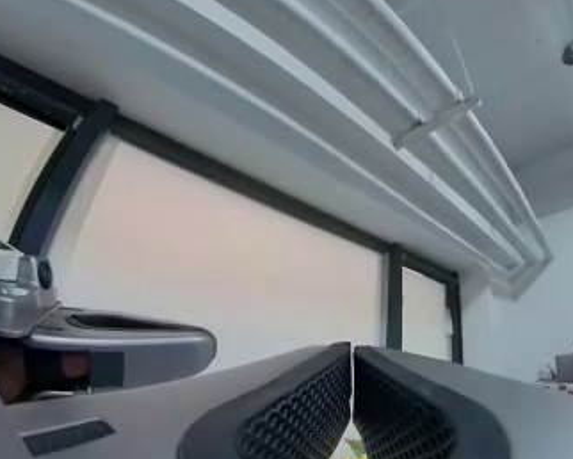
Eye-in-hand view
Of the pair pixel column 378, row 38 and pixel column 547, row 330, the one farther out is pixel column 547, row 330.
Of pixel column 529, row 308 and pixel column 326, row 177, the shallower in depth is pixel column 326, row 177.
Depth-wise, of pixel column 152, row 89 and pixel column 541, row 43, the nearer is pixel column 152, row 89.
